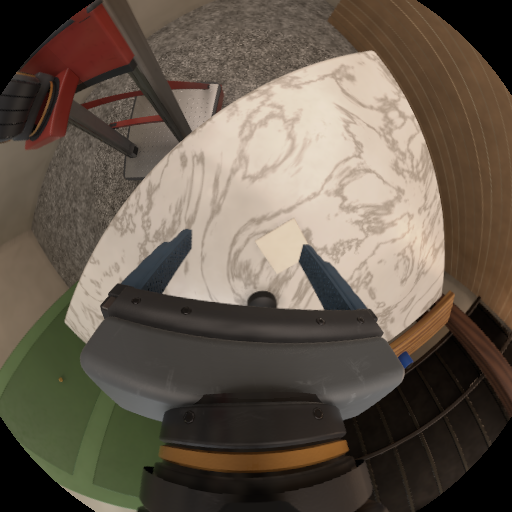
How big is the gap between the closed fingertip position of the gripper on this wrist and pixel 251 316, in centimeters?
14.0

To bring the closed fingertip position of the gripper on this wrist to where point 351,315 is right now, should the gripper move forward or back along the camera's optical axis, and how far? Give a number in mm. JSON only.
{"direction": "back", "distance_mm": 127}

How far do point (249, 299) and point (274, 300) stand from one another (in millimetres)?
69

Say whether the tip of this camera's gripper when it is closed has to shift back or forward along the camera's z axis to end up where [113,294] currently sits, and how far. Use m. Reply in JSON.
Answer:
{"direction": "back", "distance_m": 0.131}

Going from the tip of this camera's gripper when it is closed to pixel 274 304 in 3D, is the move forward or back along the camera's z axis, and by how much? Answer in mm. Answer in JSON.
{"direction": "forward", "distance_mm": 278}

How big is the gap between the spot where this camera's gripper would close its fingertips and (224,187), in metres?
0.230

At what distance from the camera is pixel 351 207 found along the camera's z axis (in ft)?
1.342

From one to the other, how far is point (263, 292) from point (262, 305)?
0.118ft

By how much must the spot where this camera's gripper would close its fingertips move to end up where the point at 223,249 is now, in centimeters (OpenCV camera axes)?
(-7.0, -0.4, 23.4)

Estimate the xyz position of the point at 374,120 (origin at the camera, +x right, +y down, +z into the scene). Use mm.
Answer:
(308, -352, 307)

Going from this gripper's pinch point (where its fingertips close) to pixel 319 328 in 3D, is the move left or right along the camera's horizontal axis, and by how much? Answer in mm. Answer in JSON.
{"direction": "right", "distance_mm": 37}

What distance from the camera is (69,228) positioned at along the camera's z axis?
41.95 inches

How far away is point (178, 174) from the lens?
14.13 inches

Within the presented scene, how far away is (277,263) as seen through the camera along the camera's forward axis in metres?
0.459

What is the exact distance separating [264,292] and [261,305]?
3.7cm

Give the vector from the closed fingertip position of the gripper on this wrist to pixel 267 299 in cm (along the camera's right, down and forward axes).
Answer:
(4.1, 12.8, 26.9)

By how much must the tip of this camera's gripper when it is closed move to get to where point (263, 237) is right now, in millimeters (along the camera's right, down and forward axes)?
(28, -32, 221)

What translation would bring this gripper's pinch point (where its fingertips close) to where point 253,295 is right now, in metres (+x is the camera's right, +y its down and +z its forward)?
(0.003, 0.120, 0.282)

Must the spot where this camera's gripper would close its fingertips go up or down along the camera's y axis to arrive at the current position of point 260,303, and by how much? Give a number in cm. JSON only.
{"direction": "down", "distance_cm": 13.8}

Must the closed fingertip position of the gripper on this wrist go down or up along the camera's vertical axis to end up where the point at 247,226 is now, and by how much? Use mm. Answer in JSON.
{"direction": "up", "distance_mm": 57}
